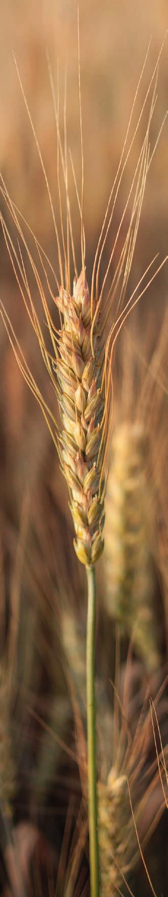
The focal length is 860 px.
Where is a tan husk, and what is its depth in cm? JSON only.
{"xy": [81, 417], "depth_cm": 25.9}
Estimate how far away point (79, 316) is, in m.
0.25
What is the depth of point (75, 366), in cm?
25.5
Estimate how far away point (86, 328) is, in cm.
25.3
